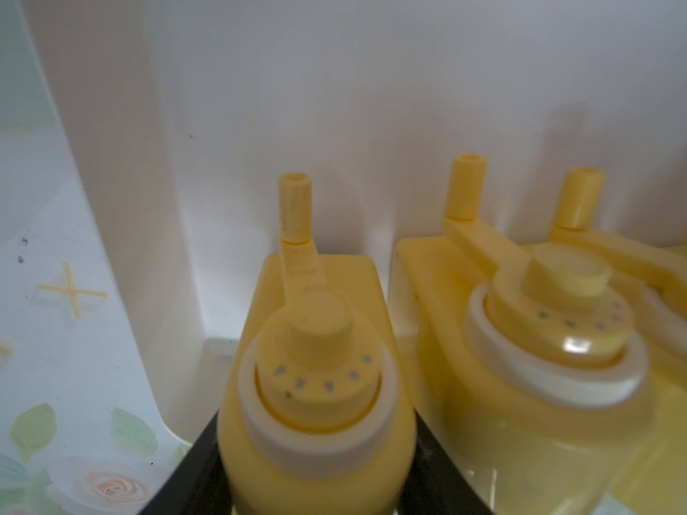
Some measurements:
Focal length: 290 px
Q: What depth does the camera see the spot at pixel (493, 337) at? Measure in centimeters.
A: about 7.2 centimeters
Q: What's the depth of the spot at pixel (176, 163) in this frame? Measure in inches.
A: about 4.5 inches
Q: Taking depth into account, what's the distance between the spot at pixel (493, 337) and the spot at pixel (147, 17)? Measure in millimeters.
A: about 143 millimeters
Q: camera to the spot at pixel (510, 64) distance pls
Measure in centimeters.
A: about 11.2 centimeters
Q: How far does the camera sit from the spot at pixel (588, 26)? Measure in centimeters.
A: about 10.9 centimeters
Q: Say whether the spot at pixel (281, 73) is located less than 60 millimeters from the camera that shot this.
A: nope
